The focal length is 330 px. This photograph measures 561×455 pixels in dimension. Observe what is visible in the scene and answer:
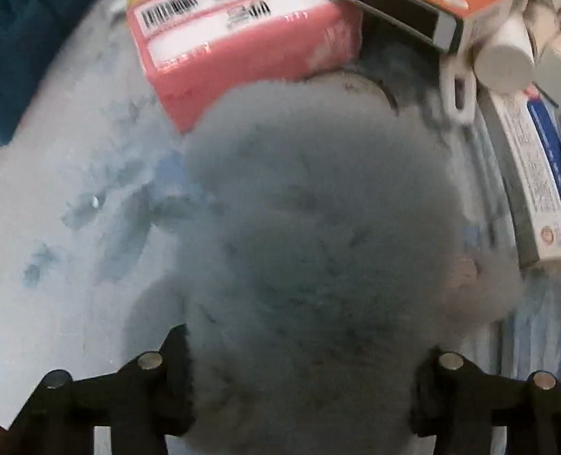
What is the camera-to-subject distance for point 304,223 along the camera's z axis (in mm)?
85

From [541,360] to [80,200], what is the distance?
10.00 inches

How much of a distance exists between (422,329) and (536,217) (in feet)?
0.283

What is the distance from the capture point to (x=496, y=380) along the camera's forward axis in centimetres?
6.7

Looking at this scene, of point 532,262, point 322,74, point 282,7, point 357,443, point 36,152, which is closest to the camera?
point 357,443

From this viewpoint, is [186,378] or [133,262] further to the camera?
[133,262]

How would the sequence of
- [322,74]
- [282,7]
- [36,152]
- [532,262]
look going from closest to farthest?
[532,262]
[282,7]
[322,74]
[36,152]

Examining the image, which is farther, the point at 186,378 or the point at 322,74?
the point at 322,74

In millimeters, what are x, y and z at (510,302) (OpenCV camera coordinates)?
(96, 33, 112)

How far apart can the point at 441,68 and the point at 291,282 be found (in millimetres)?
130

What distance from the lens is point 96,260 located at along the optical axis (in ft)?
0.504

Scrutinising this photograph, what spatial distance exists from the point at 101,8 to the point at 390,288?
356mm

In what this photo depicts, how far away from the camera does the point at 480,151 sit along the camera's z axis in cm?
14.8

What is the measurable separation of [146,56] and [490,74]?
168 mm

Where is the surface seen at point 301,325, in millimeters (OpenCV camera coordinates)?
(5, 25, 80)

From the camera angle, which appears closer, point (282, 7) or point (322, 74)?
point (282, 7)

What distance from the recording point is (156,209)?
159 mm

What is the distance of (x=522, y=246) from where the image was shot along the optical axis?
0.120m

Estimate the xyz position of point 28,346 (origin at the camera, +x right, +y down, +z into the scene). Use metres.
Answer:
(-0.145, 0.070, 0.141)

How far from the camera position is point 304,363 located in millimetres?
78

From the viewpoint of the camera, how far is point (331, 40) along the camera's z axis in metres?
0.151

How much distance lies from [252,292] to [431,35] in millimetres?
117

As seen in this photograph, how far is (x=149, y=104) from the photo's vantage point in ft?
0.611
